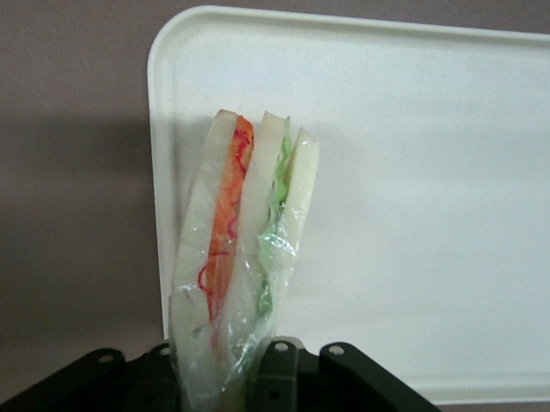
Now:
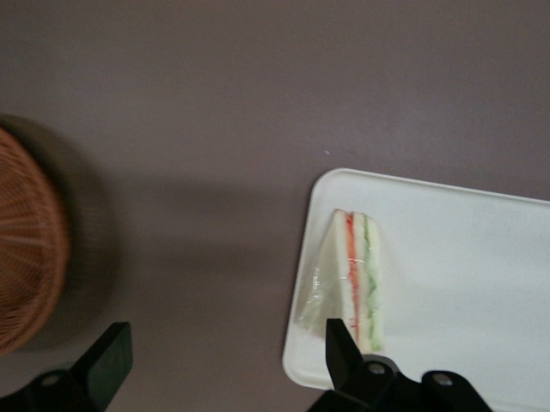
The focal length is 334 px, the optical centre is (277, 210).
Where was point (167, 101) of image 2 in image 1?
out of view
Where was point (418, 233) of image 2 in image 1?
[372, 135]
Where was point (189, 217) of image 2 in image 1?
out of view
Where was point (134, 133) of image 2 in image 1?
out of view
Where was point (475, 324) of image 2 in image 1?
[471, 276]
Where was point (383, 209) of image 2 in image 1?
[302, 94]
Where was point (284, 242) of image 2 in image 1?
[122, 184]
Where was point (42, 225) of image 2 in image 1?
out of view
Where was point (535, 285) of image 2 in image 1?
out of view
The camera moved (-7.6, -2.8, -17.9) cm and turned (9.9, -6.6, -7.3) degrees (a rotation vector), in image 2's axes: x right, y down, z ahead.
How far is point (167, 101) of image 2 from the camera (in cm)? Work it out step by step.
In image 1: out of view, so can't triangulate
Depth by eye ≈ 37.1 cm
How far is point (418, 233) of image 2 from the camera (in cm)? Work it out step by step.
In image 1: (372, 135)
Lens distortion: small
Without the rotation = (372, 135) rotated by (-9.9, 6.6, 7.3) degrees = (418, 207)
Parallax in y = 207 - 233 = -26 px
Pixels from centre = 207 - 210 = -3 px
Depth = (focal length * move down - pixels from centre * move ahead) / parallax = (334 * (-2.8) - (-3) * (-17.9)) / (-26) = (-935.2 - 53.7) / (-26) = -988.9 / (-26) = 38.0 cm
